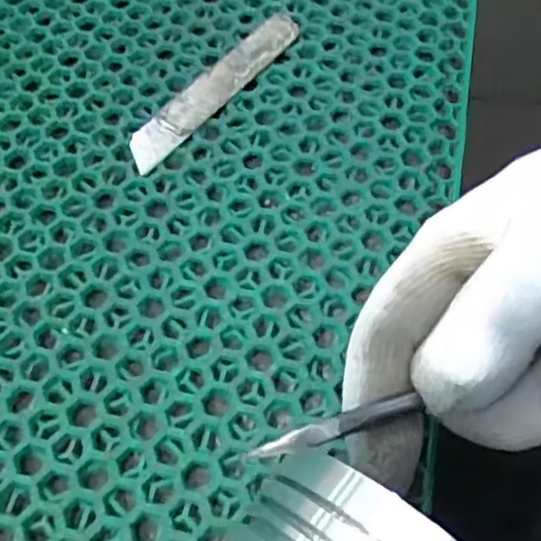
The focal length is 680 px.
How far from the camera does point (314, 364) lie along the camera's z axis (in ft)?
0.747

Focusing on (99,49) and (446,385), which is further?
(99,49)

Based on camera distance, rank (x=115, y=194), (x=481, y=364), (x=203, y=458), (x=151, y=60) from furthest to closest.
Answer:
1. (x=151, y=60)
2. (x=115, y=194)
3. (x=203, y=458)
4. (x=481, y=364)

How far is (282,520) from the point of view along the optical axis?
0.145 m

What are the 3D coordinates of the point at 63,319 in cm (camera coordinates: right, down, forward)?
(-7.3, 1.7, 23.9)

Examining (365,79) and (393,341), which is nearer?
(393,341)

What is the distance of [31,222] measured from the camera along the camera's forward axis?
0.853ft

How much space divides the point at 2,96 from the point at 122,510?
185 mm

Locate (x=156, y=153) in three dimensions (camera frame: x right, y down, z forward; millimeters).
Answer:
(-46, -47, 273)

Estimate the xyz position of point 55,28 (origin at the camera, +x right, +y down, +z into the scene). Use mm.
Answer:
(-100, -112, 313)

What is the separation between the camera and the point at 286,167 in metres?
0.268

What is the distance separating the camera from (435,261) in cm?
19.4

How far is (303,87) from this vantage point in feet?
0.957

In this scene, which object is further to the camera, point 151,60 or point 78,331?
point 151,60

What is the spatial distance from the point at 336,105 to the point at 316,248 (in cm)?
7.1

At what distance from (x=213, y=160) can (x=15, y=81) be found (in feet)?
0.325

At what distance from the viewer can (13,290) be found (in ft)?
0.803

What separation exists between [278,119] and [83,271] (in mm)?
101

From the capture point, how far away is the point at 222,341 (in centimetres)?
23.2

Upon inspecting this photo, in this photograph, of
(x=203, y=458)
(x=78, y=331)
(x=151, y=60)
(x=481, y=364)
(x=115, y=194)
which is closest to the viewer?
(x=481, y=364)

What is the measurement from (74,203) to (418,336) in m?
0.147

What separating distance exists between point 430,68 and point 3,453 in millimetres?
224

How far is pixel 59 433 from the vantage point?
21.7cm
